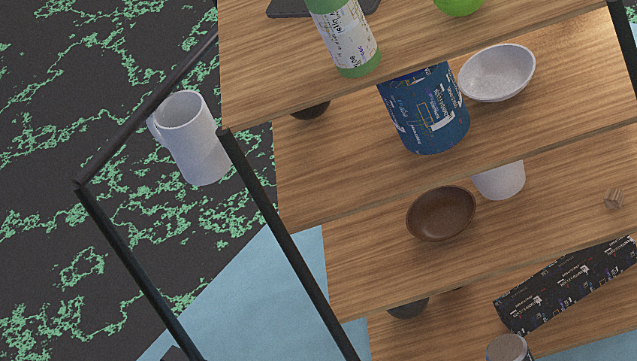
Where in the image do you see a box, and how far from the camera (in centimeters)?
[563, 284], 201.2 centimeters

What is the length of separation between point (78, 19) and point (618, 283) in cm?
251.5

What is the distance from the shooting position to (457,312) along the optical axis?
2100mm

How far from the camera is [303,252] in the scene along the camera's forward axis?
230.5 centimetres

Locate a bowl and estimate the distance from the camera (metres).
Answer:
(496, 72), 1.867 metres

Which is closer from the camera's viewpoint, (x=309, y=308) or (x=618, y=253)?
(x=618, y=253)

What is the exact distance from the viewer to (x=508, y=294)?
2.04 meters

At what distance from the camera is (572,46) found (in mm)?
1856

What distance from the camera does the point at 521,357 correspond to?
1849 millimetres

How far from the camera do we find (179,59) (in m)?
3.93

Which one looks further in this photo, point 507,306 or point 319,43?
point 507,306

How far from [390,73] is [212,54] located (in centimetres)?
226.5

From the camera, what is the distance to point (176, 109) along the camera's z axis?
2.03 meters

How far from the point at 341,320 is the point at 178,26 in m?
2.22

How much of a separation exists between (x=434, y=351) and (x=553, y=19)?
0.60 metres

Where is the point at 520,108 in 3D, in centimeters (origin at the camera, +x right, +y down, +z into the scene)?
(23.9, -8.5, 181.4)

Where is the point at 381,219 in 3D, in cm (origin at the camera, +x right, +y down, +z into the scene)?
(8.4, 5.1, 202.5)

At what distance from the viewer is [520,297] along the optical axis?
2.02 metres

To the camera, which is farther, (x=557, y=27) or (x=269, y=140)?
(x=269, y=140)
